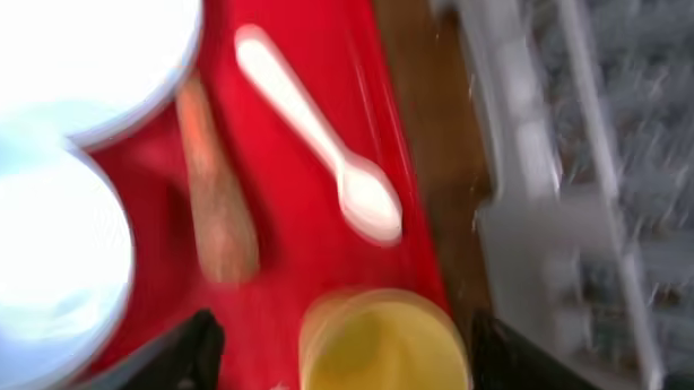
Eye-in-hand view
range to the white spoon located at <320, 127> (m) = 0.24
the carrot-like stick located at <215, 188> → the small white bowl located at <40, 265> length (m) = 0.10
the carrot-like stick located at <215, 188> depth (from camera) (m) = 0.20
